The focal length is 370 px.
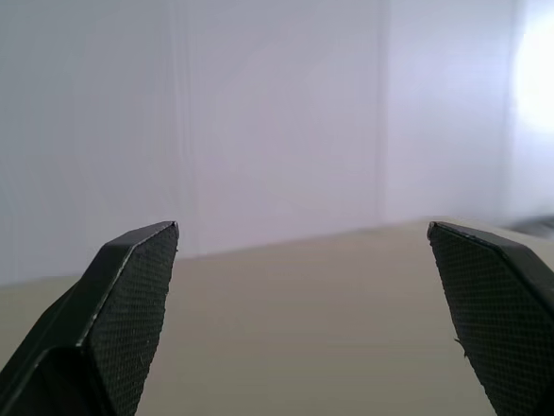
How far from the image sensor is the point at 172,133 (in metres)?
0.609

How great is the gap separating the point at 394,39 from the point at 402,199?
0.345m

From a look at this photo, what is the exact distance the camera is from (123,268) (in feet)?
0.228

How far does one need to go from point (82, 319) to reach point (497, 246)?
8.0cm

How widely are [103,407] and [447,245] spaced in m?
0.085

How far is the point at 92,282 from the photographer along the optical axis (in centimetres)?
6.6

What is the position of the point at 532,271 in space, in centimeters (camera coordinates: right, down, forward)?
(4.8, 1.2, 7.1)

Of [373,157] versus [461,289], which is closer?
[461,289]

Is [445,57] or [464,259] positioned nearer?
[464,259]

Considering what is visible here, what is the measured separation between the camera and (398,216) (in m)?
0.873

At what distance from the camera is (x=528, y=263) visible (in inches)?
2.88

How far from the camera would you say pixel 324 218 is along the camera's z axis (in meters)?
0.805

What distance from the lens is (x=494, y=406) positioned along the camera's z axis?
0.078 meters

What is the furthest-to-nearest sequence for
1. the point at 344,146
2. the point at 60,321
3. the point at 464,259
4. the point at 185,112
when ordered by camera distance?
the point at 344,146
the point at 185,112
the point at 464,259
the point at 60,321

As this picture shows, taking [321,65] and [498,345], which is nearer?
[498,345]

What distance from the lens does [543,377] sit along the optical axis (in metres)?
0.065

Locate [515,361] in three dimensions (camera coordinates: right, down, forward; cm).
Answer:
(4.5, 2.9, 7.1)

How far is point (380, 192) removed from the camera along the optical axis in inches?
33.08

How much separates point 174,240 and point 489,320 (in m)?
0.078

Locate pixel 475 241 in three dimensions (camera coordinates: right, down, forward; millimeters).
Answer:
(44, 8, 84)

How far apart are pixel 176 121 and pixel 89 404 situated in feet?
1.935

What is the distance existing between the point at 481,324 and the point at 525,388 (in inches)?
0.59

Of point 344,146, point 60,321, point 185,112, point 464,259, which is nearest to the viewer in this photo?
point 60,321
